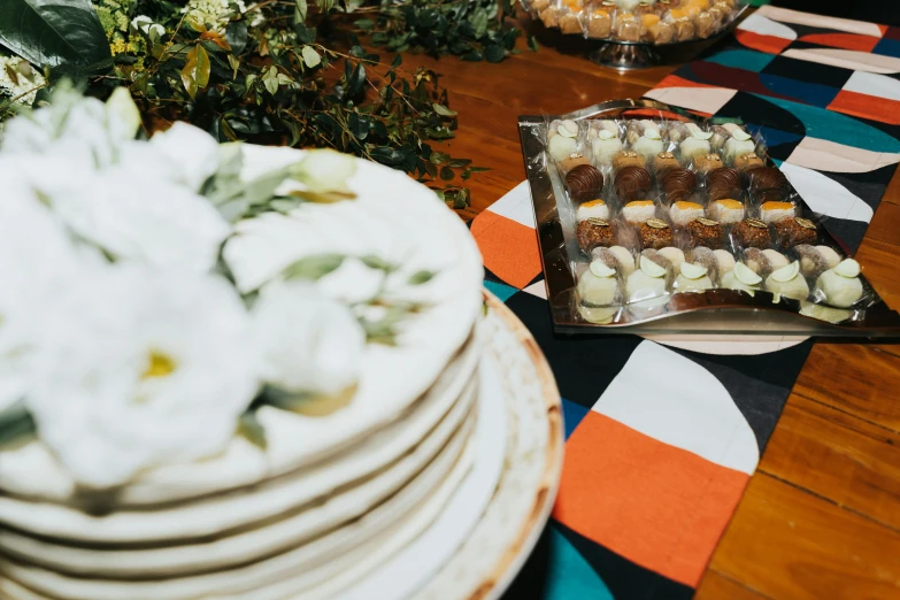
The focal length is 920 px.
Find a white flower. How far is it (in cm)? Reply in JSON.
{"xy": [141, 372], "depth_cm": 33.6}
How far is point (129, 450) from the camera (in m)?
0.327
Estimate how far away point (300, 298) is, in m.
0.344
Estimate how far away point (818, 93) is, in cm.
102.1
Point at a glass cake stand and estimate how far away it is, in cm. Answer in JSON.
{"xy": [654, 51], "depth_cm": 110.4}
